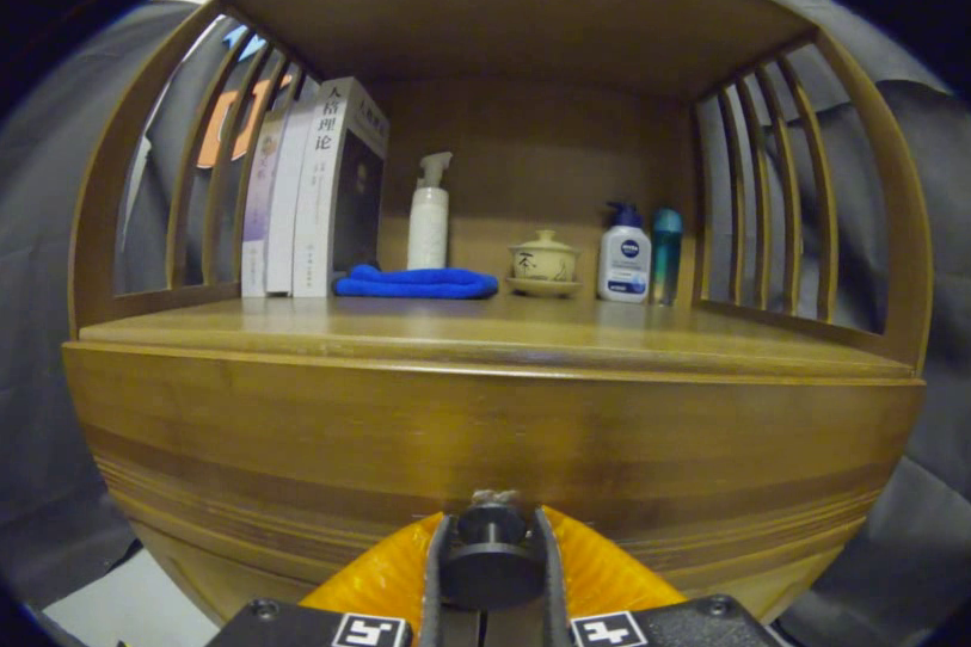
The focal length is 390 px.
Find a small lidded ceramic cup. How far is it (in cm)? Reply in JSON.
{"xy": [544, 260], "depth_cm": 39.1}
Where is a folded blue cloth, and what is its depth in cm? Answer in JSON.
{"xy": [416, 281], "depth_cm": 33.3}
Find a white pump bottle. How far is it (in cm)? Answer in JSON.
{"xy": [429, 216], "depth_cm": 40.3}
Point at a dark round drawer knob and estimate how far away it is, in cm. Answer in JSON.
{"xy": [489, 560], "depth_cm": 10.2}
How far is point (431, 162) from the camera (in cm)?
40.1
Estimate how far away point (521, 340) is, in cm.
13.6
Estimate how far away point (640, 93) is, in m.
0.391
